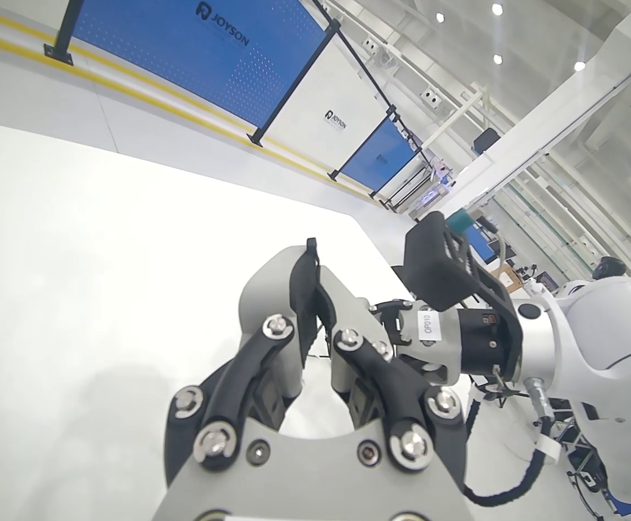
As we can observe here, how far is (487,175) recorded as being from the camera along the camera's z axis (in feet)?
16.124

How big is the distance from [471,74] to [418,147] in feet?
7.478

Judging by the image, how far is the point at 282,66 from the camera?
2.020 metres

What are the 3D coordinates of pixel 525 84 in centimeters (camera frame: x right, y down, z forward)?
(357.1, -300.7, 427.6)

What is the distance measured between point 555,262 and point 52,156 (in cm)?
643.9

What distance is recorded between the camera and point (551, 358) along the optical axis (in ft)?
0.579

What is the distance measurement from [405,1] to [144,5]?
5168 mm

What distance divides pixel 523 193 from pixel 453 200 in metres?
1.304

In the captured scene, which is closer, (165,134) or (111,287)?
(111,287)

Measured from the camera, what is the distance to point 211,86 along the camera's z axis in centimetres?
189.0

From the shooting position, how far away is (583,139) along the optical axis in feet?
13.759

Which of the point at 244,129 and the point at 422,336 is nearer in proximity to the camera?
the point at 422,336

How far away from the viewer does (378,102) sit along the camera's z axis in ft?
9.670

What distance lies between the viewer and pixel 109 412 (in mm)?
168

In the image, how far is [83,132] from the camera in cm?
116.6

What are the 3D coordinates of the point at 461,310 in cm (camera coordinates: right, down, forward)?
(12.2, 4.2, 21.9)

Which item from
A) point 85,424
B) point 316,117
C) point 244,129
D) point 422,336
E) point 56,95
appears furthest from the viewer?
point 316,117

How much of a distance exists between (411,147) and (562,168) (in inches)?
119.34

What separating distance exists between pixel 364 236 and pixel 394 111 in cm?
306.0

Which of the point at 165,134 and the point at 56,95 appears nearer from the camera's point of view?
the point at 56,95

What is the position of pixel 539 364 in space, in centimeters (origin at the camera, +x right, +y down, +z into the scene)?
(16.0, 7.4, 17.9)

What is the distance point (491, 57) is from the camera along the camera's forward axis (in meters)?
4.355

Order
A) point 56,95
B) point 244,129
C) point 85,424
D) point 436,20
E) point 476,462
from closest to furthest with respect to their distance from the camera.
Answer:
point 85,424 < point 56,95 < point 476,462 < point 244,129 < point 436,20
